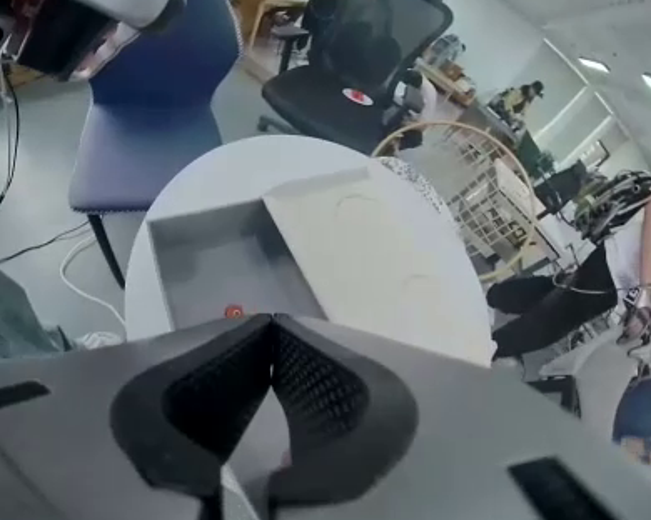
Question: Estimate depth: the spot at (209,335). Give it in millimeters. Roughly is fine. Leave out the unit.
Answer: 90

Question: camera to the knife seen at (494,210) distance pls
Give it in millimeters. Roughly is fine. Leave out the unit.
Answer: no knife in view

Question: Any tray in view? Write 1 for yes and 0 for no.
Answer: 1

